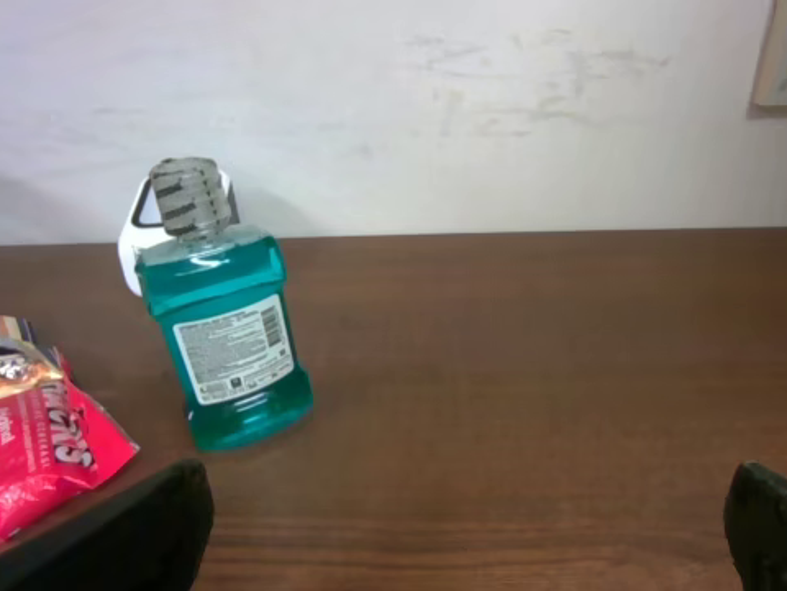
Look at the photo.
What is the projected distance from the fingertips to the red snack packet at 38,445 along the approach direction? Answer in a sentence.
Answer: Depth-wise, along the approach, the red snack packet at 38,445 lies in front of the fingers by 15.9 centimeters.
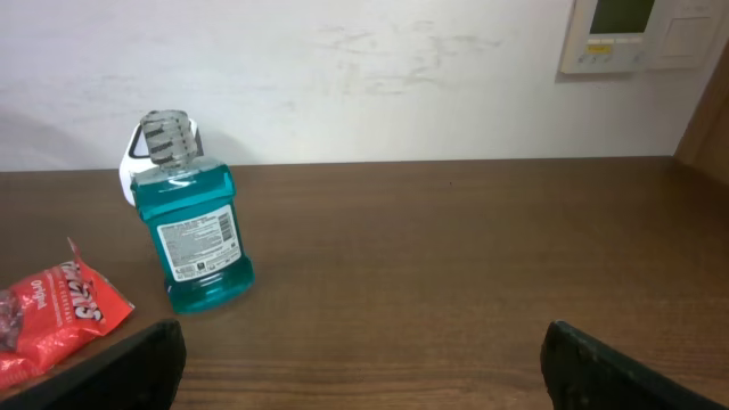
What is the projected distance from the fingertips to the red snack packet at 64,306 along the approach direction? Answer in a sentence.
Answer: Depth-wise, along the approach, the red snack packet at 64,306 lies in front of the fingers by 16.2 centimeters.
